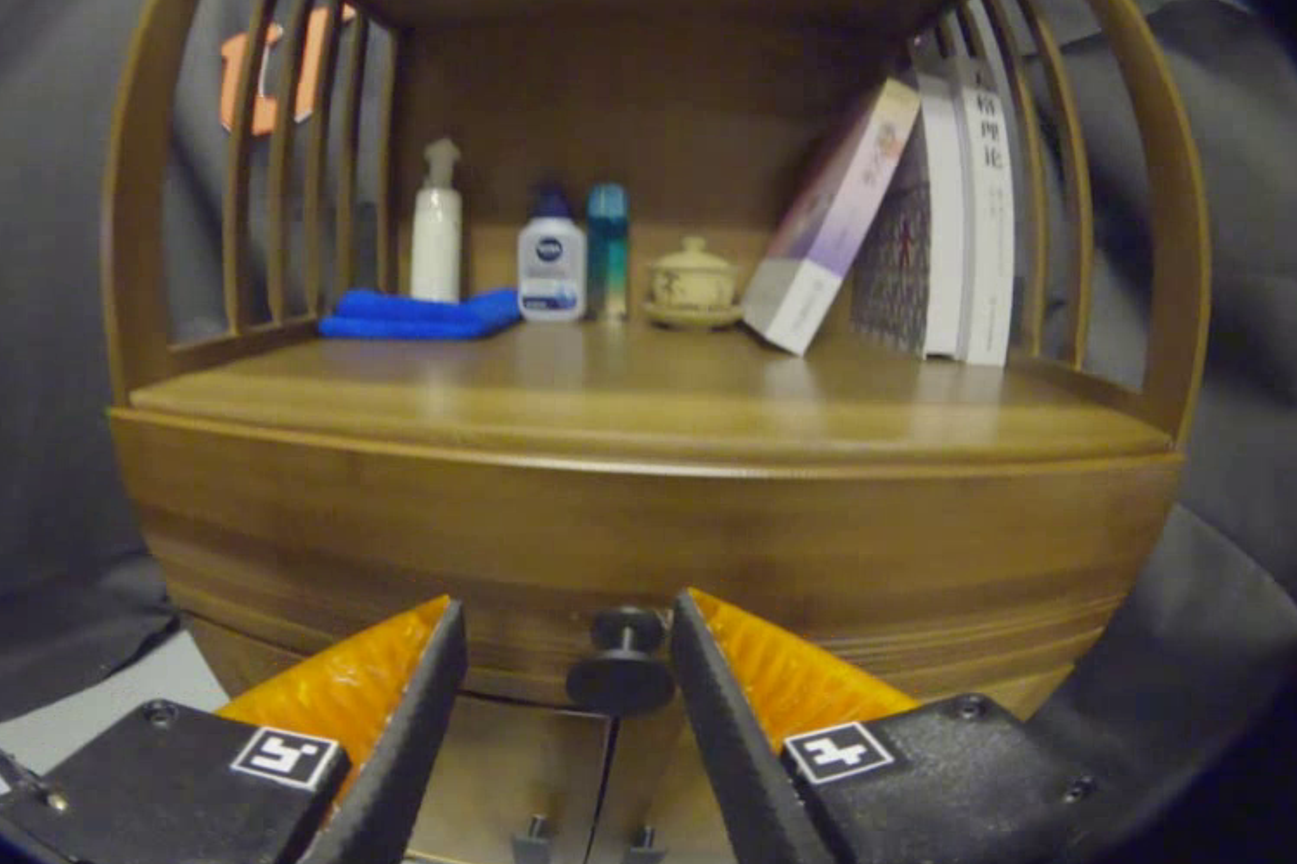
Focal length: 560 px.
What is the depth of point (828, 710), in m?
0.080
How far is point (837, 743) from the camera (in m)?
0.063
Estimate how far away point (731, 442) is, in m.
0.185
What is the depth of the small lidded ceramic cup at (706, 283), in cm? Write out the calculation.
Physical size ~ 7.3 cm
Opposite edges: (650, 280), (738, 285)
Size in pixels = sqrt((738 - 650)**2 + (285 - 280)**2) = 88 px
Distance from the camera = focal length * physical size / size in pixels = 560 * 7.3 / 88 = 46.5 cm
